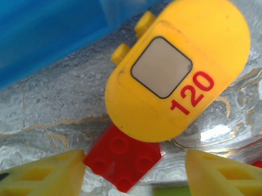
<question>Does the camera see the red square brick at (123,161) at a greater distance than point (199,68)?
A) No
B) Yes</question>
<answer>B</answer>
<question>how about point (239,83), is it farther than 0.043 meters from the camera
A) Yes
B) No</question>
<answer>A</answer>
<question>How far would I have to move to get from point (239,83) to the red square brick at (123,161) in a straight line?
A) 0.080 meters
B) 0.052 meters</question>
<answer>A</answer>
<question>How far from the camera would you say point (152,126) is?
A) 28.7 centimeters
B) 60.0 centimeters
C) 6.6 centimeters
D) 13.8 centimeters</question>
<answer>C</answer>
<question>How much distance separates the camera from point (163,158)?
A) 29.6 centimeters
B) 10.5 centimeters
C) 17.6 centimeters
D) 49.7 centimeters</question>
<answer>B</answer>
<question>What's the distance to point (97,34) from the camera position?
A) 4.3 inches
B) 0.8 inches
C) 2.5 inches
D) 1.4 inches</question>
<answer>C</answer>
